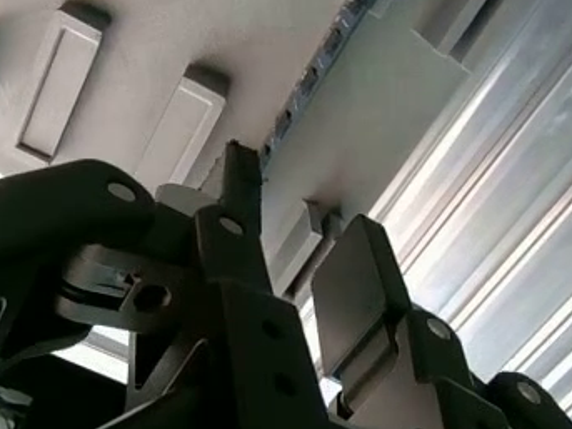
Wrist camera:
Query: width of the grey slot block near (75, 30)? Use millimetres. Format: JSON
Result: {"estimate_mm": 17}
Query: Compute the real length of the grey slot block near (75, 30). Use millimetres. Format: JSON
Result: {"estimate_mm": 58}
